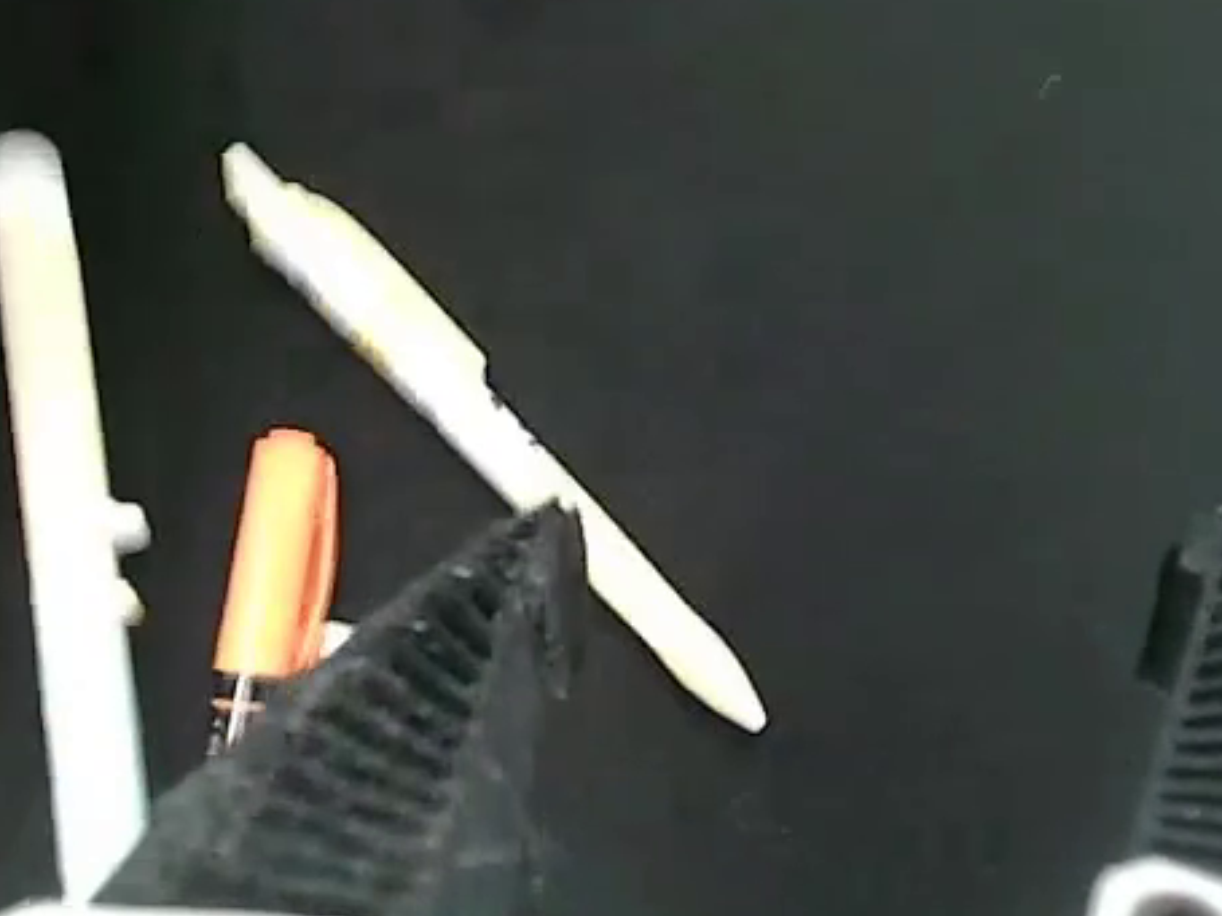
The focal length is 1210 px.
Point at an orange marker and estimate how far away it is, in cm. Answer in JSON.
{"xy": [272, 568], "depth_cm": 21.1}
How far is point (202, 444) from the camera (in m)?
0.22
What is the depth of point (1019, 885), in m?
0.25
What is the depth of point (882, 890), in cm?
24.0
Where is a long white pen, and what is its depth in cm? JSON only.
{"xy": [60, 468], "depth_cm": 20.4}
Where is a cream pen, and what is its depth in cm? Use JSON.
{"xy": [479, 417], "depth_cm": 23.4}
